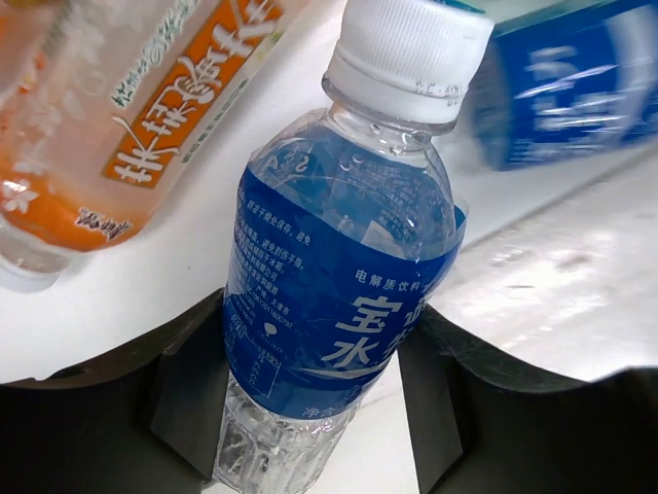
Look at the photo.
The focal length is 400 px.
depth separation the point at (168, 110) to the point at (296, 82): 5.0cm
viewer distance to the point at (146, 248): 22.2cm
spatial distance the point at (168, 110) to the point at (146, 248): 10.8cm
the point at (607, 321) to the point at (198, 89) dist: 32.1cm
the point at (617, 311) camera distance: 29.6cm
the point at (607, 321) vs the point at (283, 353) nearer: The point at (283, 353)
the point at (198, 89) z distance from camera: 13.5cm
